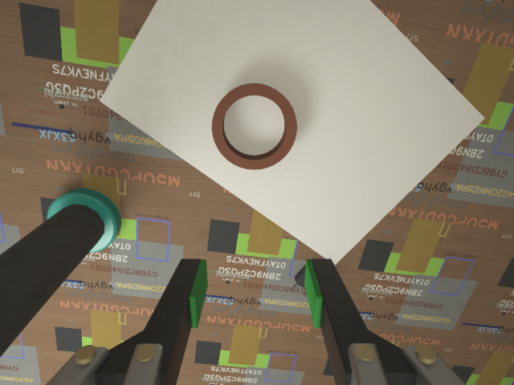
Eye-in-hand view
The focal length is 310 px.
Before grasping point column 413, row 137, what lateral and vertical alignment move is needed, in metres? Answer: right: 0.201, up: 0.006
vertical offset, wrist-cam image, gripper line to point column 30, row 20
Use metres. Answer: up: 0.137
In the left-right direction, how far is the roll of tape seen at column 254, row 159 from the fingers, in metres? Answer: left: 0.002
To get my fingers lined up with point column 30, row 20, which way and how far do I move sideways, in metres? Answer: left: 0.248
Do we move right or left to line up with point column 383, row 184? Answer: right
